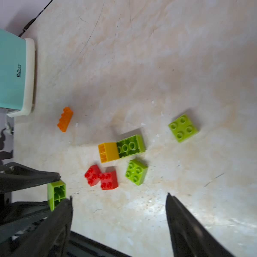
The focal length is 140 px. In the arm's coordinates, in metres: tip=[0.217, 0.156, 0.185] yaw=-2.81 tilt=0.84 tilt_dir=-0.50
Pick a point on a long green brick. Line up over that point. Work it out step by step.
Long green brick: at (130, 144)
Going straight down, the gripper lands at: (184, 168)
Error right in the image ≈ -0.089 m
Error up in the image ≈ 0.035 m
Image right, in the arm's axes = (cos(yaw), sin(yaw)) = (cos(-2.81), sin(-2.81)) = (-0.946, -0.326)
Image up, in the arm's axes = (-sin(yaw), cos(yaw)) = (0.326, -0.946)
Move = error right · image right + error up · image up = -0.089 · (-0.946, -0.326) + 0.035 · (0.326, -0.946) = (0.096, -0.004) m
New position = tip + move = (0.217, 0.156) + (0.096, -0.004) = (0.313, 0.152) m
Length of the move = √(0.096² + (-0.004)²) = 0.096 m
Lined up before moving (within 0.02 m)? 0.096 ≥ 0.02, so no
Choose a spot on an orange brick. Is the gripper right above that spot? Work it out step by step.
Orange brick: at (65, 118)
Going straight down, the gripper lands at: (184, 168)
Error right in the image ≈ -0.305 m
Error up in the image ≈ 0.098 m
Image right, in the arm's axes = (cos(yaw), sin(yaw)) = (cos(-2.81), sin(-2.81)) = (-0.946, -0.326)
Image up, in the arm's axes = (-sin(yaw), cos(yaw)) = (0.326, -0.946)
Move = error right · image right + error up · image up = -0.305 · (-0.946, -0.326) + 0.098 · (0.326, -0.946) = (0.320, 0.007) m
New position = tip + move = (0.217, 0.156) + (0.320, 0.007) = (0.537, 0.163) m
Length of the move = √(0.320² + 0.007²) = 0.320 m
Lined up (within 0.02 m)? 0.320 ≥ 0.02, so no
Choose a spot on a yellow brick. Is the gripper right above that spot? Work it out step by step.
Yellow brick: at (108, 152)
Going straight down, the gripper lands at: (184, 168)
Error right in the image ≈ -0.114 m
Error up in the image ≈ 0.022 m
Image right, in the arm's axes = (cos(yaw), sin(yaw)) = (cos(-2.81), sin(-2.81)) = (-0.946, -0.326)
Image up, in the arm's axes = (-sin(yaw), cos(yaw)) = (0.326, -0.946)
Move = error right · image right + error up · image up = -0.114 · (-0.946, -0.326) + 0.022 · (0.326, -0.946) = (0.115, 0.016) m
New position = tip + move = (0.217, 0.156) + (0.115, 0.016) = (0.332, 0.172) m
Length of the move = √(0.115² + 0.016²) = 0.116 m
Lined up (within 0.02 m)? 0.116 ≥ 0.02, so no
